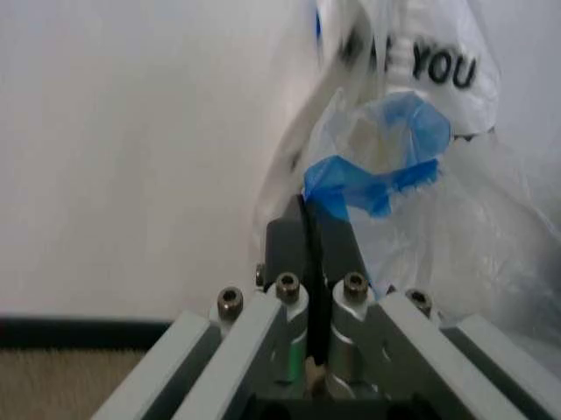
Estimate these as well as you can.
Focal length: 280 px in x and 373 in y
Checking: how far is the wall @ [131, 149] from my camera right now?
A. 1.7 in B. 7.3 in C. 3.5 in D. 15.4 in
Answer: D
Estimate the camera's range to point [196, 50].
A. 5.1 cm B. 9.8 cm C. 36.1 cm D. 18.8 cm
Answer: C
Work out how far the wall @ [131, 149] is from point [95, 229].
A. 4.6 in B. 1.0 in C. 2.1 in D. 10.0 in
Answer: A
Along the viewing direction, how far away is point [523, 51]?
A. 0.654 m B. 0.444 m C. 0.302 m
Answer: B
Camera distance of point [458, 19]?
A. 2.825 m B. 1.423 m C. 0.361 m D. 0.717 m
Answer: C
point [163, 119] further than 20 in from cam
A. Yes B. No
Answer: B
